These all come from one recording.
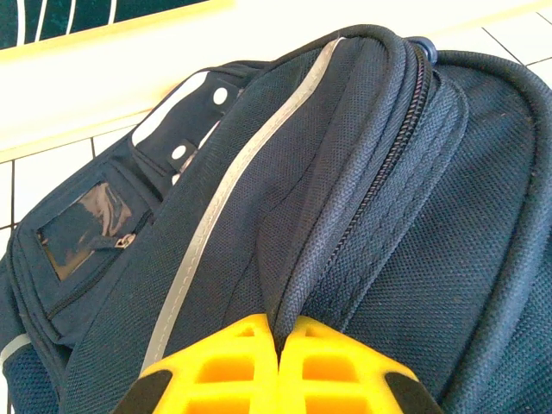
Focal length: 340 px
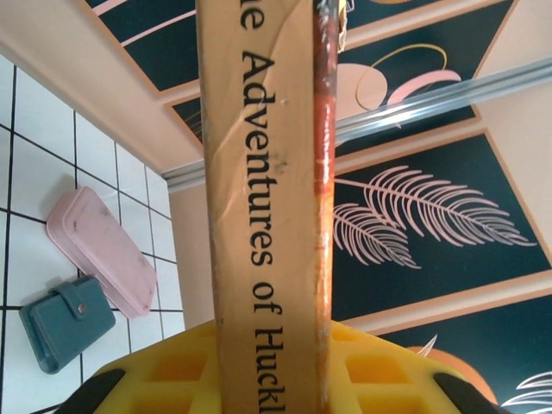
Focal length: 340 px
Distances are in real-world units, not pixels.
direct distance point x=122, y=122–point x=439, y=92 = 67 centimeters
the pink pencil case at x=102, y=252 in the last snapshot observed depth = 44 centimeters
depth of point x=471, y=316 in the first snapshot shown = 8 centimeters
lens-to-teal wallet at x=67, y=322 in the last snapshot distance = 37 centimeters
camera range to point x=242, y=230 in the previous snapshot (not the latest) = 12 centimeters
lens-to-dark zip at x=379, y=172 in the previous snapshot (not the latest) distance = 9 centimeters
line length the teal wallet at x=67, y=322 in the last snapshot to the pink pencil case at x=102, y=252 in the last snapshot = 10 centimeters
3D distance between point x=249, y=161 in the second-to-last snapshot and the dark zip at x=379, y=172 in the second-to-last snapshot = 5 centimeters
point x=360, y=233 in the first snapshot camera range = 9 centimeters
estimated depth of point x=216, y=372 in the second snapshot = 6 centimeters
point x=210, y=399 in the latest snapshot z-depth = 6 centimeters
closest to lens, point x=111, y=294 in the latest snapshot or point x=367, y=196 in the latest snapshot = Point x=111, y=294 in the latest snapshot
